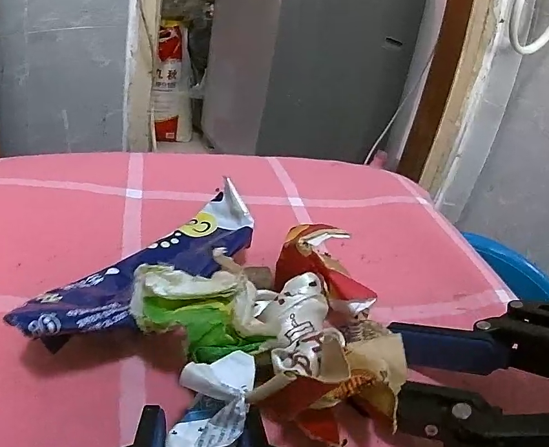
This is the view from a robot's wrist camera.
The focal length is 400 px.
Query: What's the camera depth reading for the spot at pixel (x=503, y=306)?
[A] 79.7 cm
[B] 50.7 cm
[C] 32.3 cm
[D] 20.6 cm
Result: D
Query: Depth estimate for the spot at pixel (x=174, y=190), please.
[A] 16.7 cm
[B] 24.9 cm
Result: B
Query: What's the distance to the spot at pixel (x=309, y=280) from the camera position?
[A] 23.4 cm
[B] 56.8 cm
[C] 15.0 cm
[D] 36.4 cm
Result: C
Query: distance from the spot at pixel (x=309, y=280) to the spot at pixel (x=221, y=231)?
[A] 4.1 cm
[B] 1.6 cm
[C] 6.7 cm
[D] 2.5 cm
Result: C
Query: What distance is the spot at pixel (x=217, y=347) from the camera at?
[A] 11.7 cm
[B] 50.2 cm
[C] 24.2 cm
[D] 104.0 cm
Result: A
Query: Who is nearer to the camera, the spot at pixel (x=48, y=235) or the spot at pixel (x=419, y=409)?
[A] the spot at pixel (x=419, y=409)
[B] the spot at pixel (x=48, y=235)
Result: A
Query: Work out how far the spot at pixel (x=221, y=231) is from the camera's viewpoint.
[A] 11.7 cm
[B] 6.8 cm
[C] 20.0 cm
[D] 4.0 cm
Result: C
